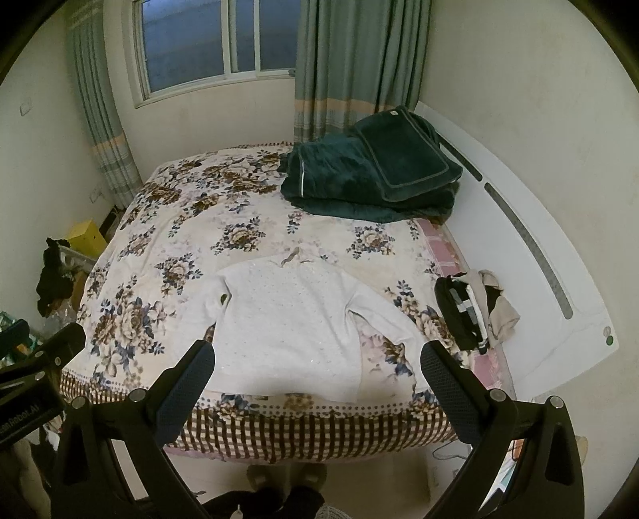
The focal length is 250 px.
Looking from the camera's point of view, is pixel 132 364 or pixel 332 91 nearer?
pixel 132 364

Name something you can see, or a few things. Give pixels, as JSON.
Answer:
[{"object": "white headboard", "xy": [538, 248]}]

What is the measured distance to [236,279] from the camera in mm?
743

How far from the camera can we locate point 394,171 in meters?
0.833

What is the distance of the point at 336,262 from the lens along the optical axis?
797 mm

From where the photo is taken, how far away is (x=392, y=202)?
86.0 cm

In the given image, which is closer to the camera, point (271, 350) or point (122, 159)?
point (271, 350)

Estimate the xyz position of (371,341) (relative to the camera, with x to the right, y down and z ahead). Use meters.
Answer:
(0.151, 0.195, 0.635)

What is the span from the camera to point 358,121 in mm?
1028

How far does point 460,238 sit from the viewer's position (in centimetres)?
88.1

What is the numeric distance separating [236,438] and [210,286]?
458 mm

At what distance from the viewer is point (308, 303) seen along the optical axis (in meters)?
0.704

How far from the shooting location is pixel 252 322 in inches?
25.95

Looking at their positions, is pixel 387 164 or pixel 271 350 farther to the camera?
pixel 387 164

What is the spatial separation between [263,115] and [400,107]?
0.863 m

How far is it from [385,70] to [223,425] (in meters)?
1.714

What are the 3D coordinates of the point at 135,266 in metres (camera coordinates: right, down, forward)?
(-0.687, -0.008, 0.763)

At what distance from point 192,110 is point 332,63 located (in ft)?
3.073
